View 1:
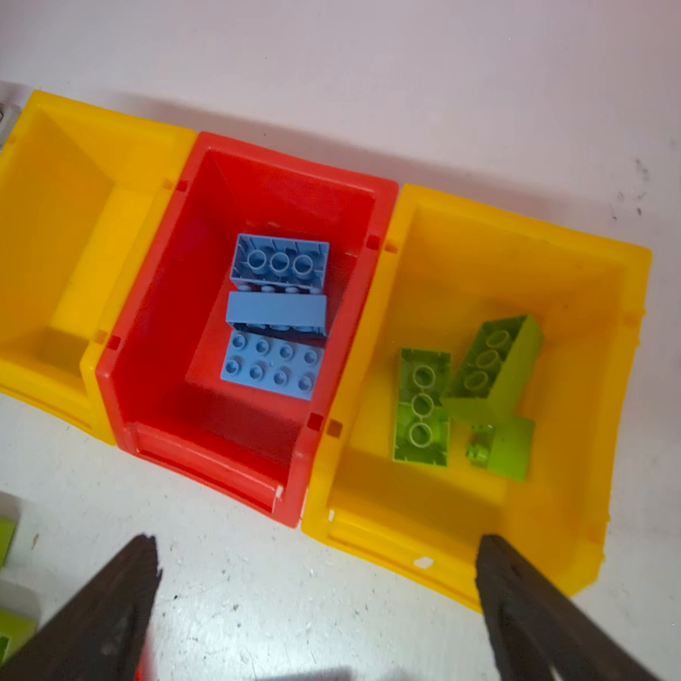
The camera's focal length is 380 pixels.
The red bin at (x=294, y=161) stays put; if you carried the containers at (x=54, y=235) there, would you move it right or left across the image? right
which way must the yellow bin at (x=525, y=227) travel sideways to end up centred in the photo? left
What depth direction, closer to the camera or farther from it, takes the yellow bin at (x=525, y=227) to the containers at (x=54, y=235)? farther
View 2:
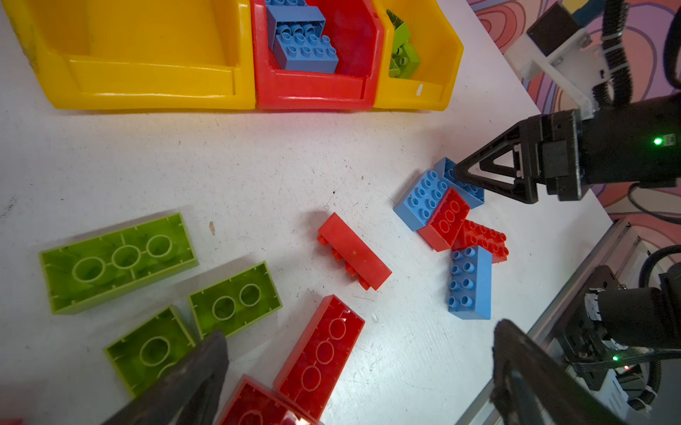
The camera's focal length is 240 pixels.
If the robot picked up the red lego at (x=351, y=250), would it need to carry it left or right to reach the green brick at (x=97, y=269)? left
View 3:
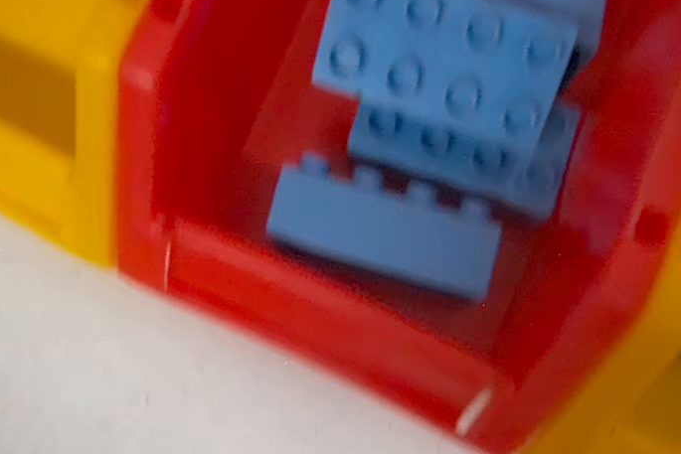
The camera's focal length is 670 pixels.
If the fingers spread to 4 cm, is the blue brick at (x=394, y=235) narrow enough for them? yep
